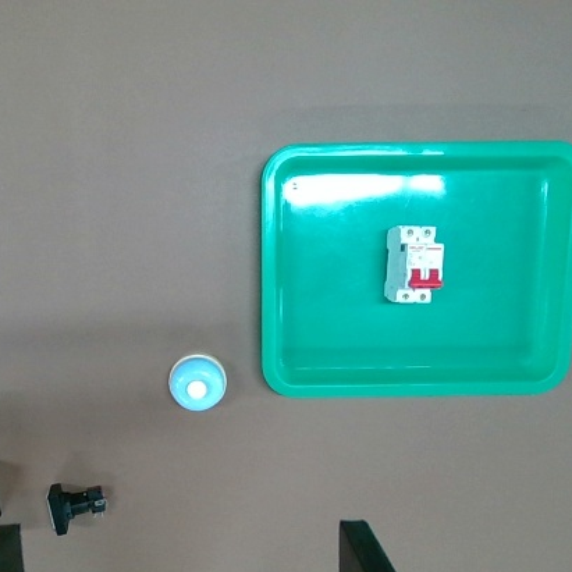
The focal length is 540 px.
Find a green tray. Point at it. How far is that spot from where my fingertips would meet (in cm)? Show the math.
Where the fingertips would meet: at (180, 532), depth ≈ 16.4 cm
Green tray: at (505, 202), depth ≈ 57.4 cm
Forward = object depth − fingertip depth = 57.4 − 16.4 = 41.0 cm
Right of the fingertips ≈ 32.2 cm
Down from the fingertips ≈ -20.3 cm
Distance = √(forward² + right² + down²) = √(41.0² + 32.2² + (-20.3)²) = 55.9 cm
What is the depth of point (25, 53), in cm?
55.1
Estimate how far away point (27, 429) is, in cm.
62.4
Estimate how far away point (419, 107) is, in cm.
55.8
